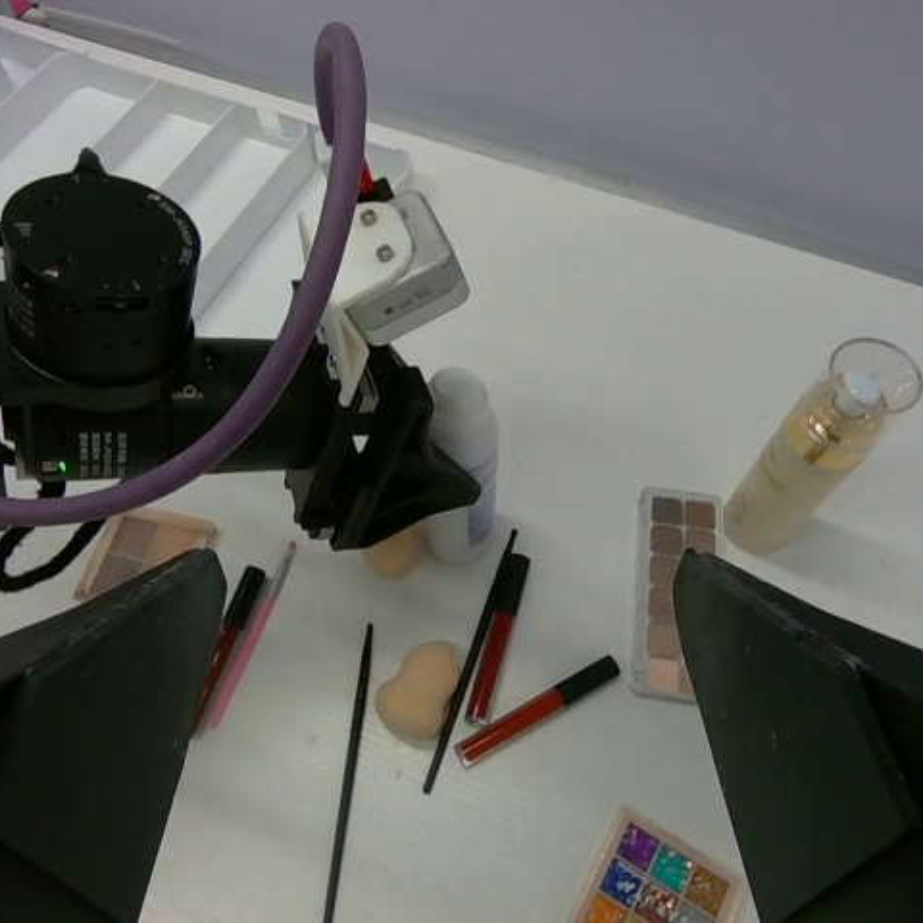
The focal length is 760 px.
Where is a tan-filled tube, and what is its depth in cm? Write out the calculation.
Location: (806, 443)
Opposite edges: (785, 418), (848, 474)
Size in the image = sqrt((848 - 785)^2 + (474 - 418)^2) = 84 px
Real size ≈ 4.1 cm
Distance from the camera = focal length * real size / size in the image = 760 * 4.1 / 84 = 37.1 cm
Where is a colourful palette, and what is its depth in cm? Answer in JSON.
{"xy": [662, 875], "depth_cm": 38.1}
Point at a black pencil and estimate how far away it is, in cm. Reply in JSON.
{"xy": [349, 770], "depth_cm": 41.0}
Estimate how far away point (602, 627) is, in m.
0.447
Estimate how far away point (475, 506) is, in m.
0.416
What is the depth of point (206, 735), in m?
0.423
